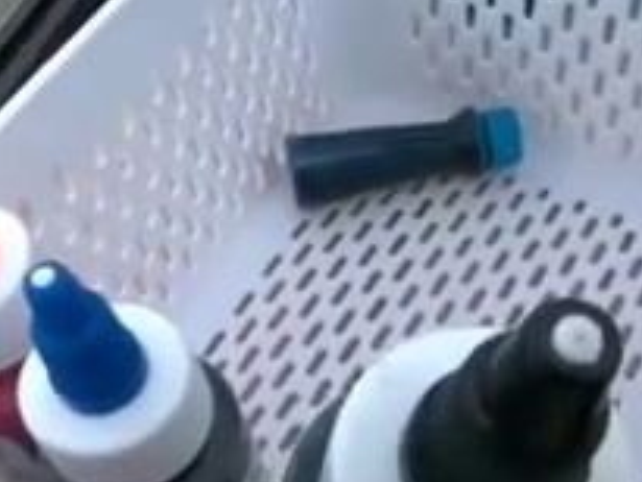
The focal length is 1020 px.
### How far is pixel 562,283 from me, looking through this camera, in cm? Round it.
approximately 27 centimeters

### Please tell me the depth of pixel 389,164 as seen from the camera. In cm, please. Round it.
approximately 29 centimeters

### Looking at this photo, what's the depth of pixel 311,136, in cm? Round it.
approximately 29 centimeters

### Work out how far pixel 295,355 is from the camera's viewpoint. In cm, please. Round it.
approximately 26 centimeters

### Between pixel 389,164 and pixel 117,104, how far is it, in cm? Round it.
approximately 8 centimeters

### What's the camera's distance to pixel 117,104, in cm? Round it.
approximately 24 centimeters

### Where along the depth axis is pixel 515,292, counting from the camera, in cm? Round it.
approximately 27 centimeters

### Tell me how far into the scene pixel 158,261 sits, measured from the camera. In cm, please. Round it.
approximately 27 centimeters

